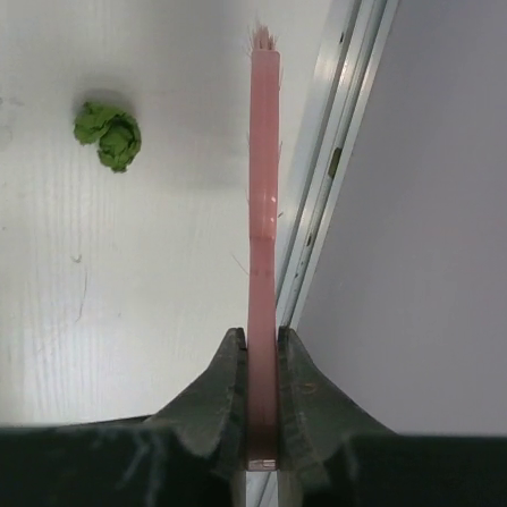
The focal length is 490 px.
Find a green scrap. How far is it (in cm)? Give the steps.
Position in the image: (106, 125)
Endpoints: (78, 114), (136, 153)
Apparent size = √((136 − 78)² + (153 − 114)²) = 70 px
Physical size ≈ 3.7 cm
Distance from the camera = focal length × physical size / apparent size = 490 × 3.7 / 70 = 25.9 cm
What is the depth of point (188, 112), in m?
0.30
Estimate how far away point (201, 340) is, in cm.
40.9
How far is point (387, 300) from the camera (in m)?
0.36
